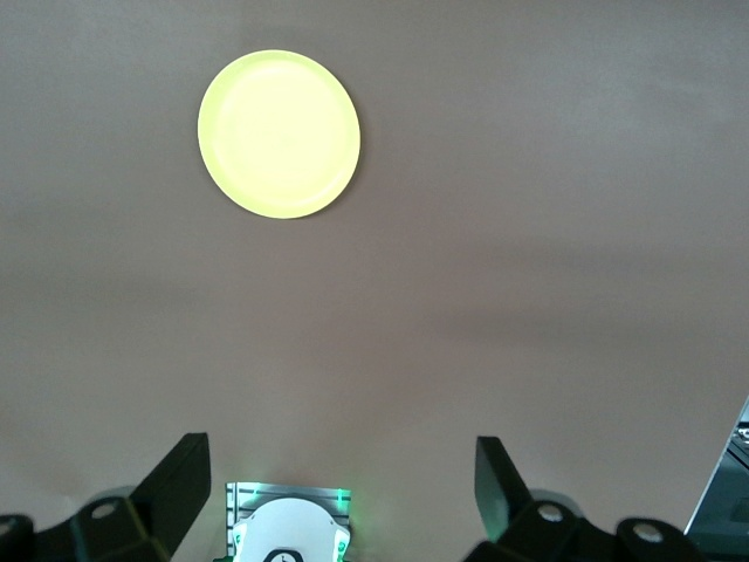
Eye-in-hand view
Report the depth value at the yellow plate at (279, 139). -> 53.3cm.
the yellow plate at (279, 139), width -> 18.6cm.
